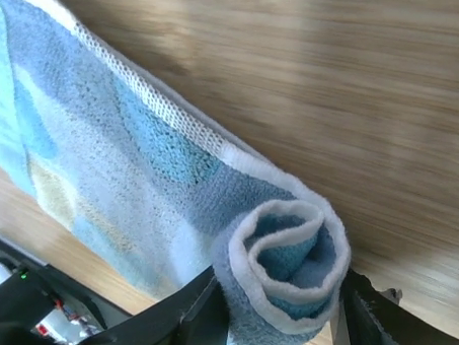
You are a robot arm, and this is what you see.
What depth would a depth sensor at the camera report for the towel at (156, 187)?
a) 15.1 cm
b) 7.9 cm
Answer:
a
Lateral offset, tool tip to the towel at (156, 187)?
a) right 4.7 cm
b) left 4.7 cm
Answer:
b
